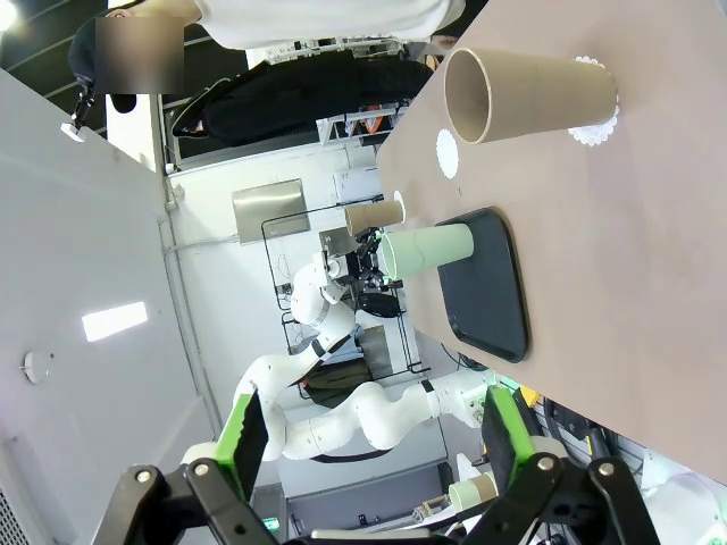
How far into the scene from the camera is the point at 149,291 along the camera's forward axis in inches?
136.49

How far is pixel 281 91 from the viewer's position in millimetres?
2185

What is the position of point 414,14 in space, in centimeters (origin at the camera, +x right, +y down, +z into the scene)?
(9.7, -55.1, 71.8)

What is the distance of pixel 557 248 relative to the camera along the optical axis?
0.492 metres

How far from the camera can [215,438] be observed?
4.304m

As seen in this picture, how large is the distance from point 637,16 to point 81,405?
2.813 m

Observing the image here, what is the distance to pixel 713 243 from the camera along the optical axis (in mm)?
253

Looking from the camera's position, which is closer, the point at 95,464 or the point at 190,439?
the point at 95,464

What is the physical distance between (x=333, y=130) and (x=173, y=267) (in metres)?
2.246

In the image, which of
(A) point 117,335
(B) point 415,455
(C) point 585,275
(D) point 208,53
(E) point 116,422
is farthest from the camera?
(B) point 415,455

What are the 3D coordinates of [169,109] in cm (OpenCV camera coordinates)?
(-229.3, -200.3, 411.2)

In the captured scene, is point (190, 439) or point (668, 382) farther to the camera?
point (190, 439)

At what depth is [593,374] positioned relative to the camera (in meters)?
0.460

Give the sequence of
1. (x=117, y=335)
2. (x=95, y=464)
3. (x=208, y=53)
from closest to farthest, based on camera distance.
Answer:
(x=95, y=464), (x=117, y=335), (x=208, y=53)

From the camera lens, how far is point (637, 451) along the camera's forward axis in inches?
20.99

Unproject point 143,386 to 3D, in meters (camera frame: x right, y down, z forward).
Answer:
(-1.814, 0.855, 2.926)

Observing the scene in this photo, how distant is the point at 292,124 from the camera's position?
2.451 meters

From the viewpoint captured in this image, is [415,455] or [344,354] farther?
[415,455]

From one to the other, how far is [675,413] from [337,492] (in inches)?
196.04

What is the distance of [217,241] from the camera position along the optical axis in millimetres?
4284

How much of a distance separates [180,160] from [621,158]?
480.2cm

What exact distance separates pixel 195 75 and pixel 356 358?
3610mm

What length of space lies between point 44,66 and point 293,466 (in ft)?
17.079
